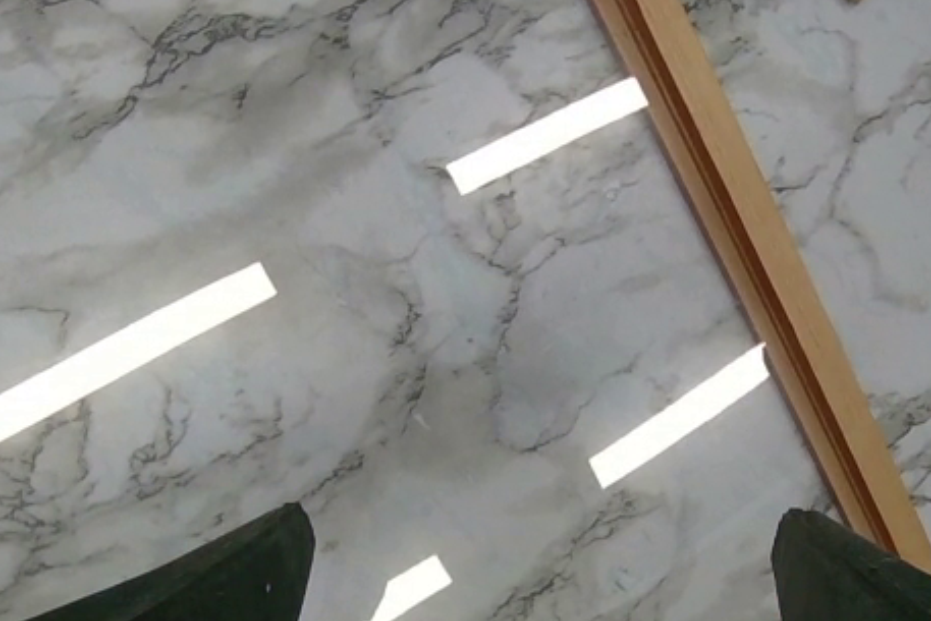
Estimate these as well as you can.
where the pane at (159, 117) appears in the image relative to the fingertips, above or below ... Above.
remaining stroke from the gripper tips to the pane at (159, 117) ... 142 mm.
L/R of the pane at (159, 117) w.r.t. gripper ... Left.
